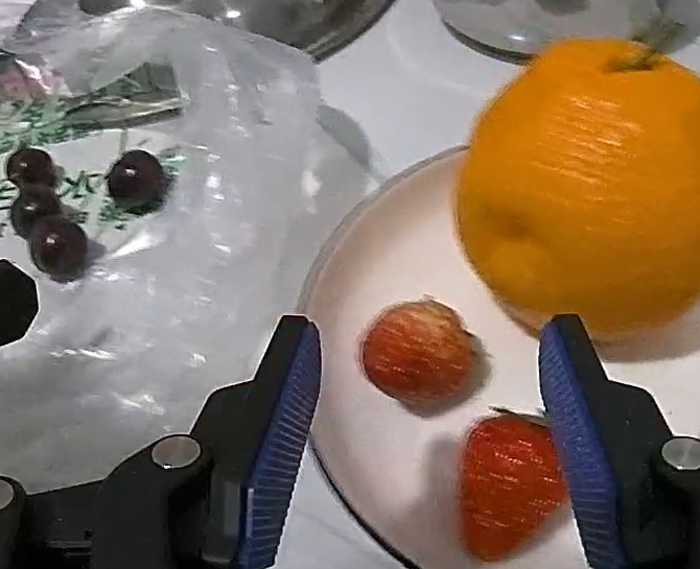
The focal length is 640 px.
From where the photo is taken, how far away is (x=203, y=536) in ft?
0.251

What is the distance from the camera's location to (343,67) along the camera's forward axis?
1.153ft

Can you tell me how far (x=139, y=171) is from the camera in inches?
11.12

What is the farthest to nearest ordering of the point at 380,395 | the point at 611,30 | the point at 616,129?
the point at 611,30, the point at 380,395, the point at 616,129

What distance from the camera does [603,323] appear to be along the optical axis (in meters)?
0.172

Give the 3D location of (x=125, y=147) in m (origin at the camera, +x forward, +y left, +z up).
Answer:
(0.328, 0.122, 0.069)

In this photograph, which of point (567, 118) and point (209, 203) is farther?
point (209, 203)

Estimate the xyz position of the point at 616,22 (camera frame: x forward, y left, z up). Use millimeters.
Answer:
(295, -139, 135)

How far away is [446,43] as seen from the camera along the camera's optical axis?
1.167 feet

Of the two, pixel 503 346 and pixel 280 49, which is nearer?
pixel 503 346

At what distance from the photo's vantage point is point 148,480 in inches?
3.15

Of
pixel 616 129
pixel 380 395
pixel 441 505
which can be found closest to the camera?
pixel 616 129

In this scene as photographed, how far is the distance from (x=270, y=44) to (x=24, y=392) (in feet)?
0.595

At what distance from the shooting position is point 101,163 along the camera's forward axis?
1.059 feet

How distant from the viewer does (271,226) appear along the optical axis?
212mm

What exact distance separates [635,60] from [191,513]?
0.158m

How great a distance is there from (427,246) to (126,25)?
181 mm

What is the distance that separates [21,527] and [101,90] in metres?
0.294

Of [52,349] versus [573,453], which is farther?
[52,349]

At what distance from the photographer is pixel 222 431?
0.304ft

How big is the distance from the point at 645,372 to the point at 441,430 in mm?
70

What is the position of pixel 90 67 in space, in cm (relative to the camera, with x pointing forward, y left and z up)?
(30.7, 14.0, 10.8)

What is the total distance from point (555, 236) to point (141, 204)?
0.649ft
